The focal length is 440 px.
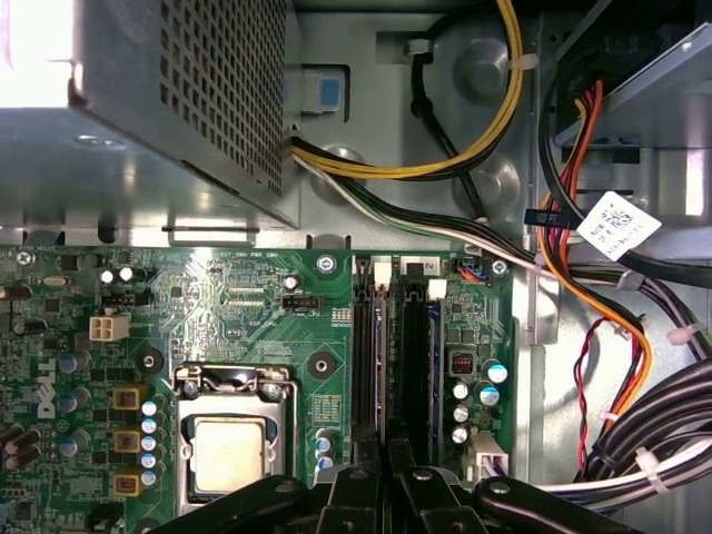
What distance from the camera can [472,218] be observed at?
193 mm

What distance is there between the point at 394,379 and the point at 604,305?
0.278 ft

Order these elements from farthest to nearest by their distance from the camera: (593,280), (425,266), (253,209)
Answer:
(425,266) > (593,280) > (253,209)

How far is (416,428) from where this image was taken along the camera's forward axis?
0.173m

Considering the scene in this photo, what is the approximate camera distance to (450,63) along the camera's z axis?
0.641 ft

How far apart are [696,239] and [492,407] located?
0.106 m

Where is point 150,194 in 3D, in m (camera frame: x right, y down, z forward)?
(-0.048, -0.018, 0.105)

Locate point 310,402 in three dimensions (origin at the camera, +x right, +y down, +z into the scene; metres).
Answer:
(-0.018, 0.055, 0.187)

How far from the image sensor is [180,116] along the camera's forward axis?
7.3cm

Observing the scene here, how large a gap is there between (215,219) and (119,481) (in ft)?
0.391

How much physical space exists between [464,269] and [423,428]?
0.065 meters

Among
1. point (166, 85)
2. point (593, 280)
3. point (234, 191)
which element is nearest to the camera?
point (166, 85)

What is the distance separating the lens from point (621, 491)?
0.121m

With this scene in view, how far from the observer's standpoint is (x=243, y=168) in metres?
0.111

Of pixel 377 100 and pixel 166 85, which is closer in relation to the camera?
pixel 166 85

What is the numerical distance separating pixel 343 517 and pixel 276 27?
0.145m

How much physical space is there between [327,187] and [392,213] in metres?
0.034

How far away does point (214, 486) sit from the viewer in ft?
0.603

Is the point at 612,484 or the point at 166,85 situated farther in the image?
the point at 612,484

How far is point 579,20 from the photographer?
0.188 metres

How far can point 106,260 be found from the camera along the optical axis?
0.190m

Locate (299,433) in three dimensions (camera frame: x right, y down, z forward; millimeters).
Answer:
(-23, 69, 187)

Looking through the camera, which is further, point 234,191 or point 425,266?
point 425,266
